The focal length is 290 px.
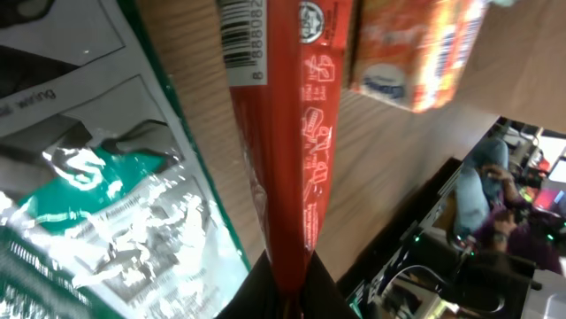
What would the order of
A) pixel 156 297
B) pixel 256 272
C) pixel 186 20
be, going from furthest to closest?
pixel 156 297
pixel 186 20
pixel 256 272

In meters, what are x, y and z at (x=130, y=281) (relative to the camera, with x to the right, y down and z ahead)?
(-0.067, 0.053, 0.124)

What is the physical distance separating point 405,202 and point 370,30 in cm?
32.3

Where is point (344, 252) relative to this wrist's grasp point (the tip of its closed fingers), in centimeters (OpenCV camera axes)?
(7.0, 7.3, 23.7)

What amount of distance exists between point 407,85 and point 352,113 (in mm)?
57

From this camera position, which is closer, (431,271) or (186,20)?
(186,20)

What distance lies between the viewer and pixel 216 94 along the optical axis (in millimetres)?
131

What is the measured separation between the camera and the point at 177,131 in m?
0.115

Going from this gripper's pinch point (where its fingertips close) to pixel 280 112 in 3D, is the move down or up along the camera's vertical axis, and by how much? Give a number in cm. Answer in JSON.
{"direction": "up", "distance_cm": 4.5}

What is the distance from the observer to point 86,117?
0.088m

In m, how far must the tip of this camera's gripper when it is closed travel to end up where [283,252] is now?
0.023

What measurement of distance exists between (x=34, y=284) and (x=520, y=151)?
8.322 feet

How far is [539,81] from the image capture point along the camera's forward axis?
578 mm

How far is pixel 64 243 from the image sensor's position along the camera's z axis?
9.8 cm

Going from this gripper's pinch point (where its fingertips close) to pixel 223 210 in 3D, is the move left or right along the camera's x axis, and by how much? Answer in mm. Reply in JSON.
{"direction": "left", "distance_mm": 31}

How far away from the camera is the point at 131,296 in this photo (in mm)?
127

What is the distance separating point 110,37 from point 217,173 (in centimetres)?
7.9

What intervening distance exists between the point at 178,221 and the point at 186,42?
77 mm

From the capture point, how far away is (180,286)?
0.480 feet

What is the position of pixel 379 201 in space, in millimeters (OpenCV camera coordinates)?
(114, 50, 345)

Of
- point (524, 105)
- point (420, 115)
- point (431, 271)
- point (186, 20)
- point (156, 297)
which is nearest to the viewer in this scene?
point (186, 20)

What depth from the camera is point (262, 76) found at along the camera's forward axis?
68 mm

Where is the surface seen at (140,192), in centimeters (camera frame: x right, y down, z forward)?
(-5.6, 1.3, 11.2)

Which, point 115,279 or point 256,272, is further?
point 115,279

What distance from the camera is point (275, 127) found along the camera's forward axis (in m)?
0.070

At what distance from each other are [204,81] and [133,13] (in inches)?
1.50

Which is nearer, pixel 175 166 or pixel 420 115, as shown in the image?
pixel 175 166
